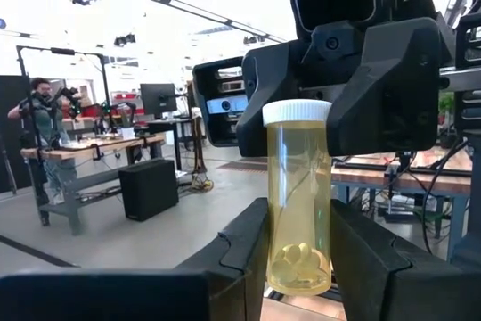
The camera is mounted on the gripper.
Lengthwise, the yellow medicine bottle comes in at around 63 mm.
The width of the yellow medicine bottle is 20 mm.
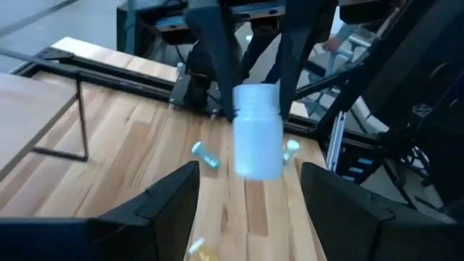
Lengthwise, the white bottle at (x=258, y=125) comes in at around 62 mm.
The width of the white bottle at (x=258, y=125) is 32 mm.
